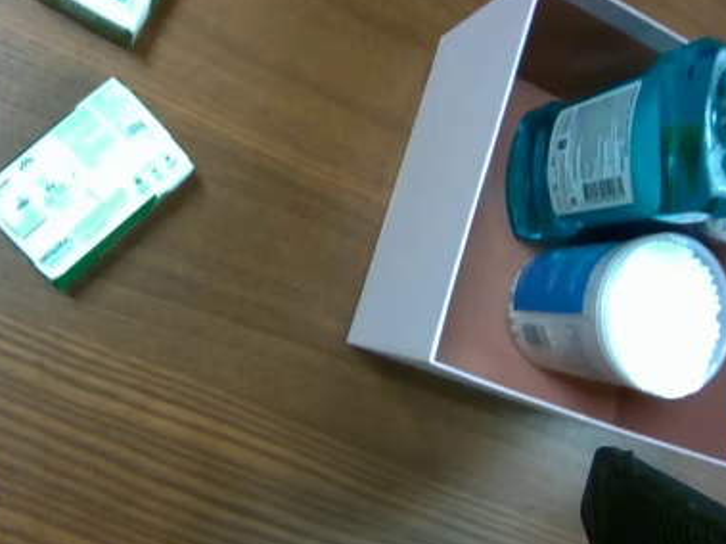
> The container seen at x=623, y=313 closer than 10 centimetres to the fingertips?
nope
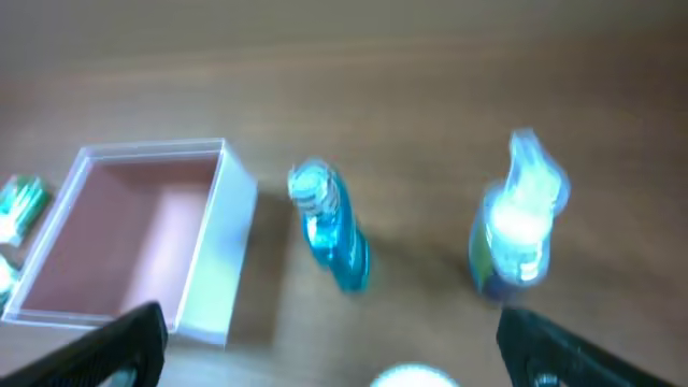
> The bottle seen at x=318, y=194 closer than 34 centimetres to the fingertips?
yep
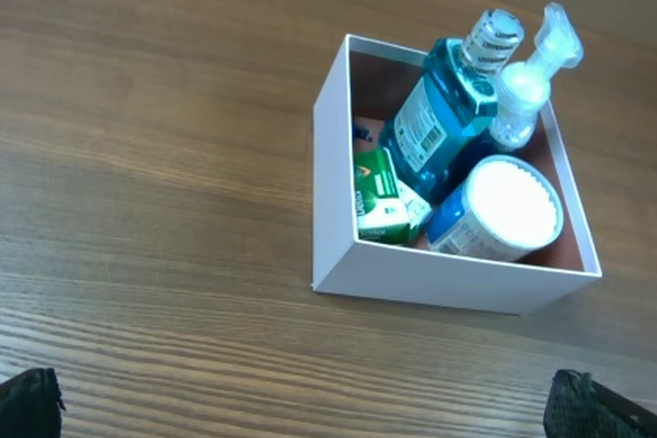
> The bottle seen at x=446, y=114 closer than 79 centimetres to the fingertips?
yep
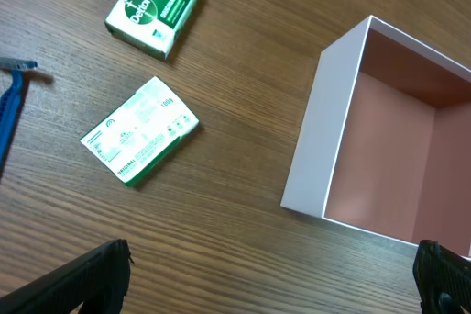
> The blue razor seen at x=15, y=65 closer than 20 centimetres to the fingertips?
nope
